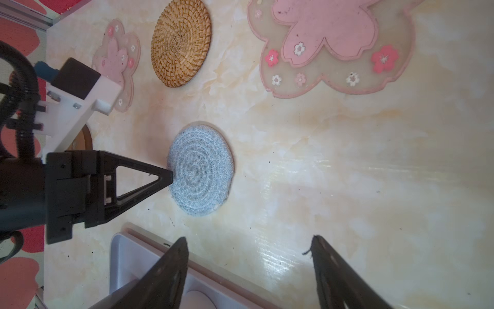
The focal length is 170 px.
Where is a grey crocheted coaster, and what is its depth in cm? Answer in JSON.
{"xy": [199, 156], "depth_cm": 21.3}
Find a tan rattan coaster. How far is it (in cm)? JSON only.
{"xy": [181, 41], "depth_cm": 22.4}
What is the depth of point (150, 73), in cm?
26.1
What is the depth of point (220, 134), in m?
0.202
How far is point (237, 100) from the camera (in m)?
0.192
